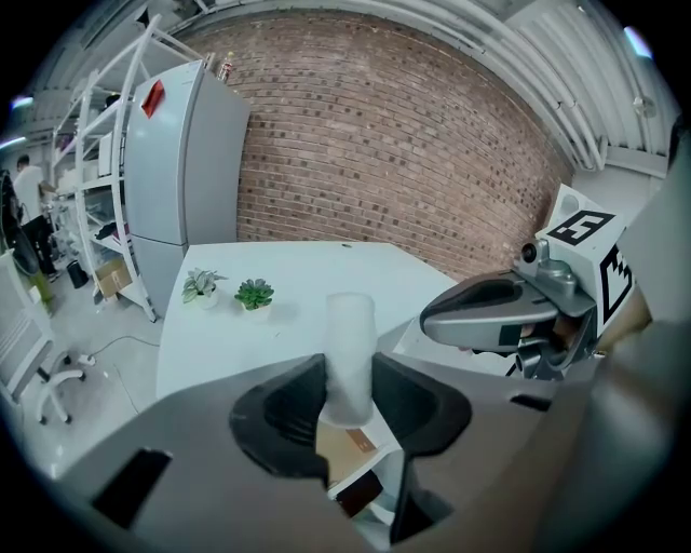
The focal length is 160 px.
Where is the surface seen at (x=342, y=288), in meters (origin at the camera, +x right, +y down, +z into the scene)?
(-0.014, 0.043, 0.518)

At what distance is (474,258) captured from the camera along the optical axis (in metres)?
1.352

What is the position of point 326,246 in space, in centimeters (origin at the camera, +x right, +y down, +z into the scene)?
(-10.5, -14.7, 82.0)

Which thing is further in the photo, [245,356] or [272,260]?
[272,260]

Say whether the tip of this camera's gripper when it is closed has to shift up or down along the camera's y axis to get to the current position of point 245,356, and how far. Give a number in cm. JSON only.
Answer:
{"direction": "down", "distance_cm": 9.0}

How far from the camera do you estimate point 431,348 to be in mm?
1396

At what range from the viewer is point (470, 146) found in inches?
34.49

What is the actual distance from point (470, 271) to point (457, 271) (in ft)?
0.562

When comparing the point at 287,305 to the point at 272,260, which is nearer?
the point at 287,305

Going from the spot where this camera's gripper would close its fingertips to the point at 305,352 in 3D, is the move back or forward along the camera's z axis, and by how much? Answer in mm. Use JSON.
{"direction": "forward", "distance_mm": 178}

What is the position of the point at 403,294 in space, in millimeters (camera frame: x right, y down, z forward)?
(211, 71, 594)

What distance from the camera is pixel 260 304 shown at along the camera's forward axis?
0.286 m

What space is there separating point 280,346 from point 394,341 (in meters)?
0.761

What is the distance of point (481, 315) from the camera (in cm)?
9.7

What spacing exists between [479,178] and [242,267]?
1.691 meters

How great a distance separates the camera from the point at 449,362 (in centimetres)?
127.3

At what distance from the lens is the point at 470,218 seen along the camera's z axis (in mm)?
1164

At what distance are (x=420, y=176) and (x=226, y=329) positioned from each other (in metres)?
1.348

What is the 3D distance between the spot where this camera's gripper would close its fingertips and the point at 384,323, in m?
0.336

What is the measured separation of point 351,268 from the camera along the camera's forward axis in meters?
0.671

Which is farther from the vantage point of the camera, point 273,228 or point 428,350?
point 428,350

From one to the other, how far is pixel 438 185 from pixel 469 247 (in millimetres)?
659

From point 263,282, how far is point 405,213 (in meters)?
1.139

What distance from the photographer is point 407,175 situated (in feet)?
3.325

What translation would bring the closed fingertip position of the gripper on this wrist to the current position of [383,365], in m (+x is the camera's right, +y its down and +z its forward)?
(0.013, -0.002, -0.026)

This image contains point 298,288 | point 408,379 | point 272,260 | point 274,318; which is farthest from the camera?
point 272,260

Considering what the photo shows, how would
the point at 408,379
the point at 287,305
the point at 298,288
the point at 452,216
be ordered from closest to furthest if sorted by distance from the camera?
the point at 408,379 → the point at 287,305 → the point at 298,288 → the point at 452,216
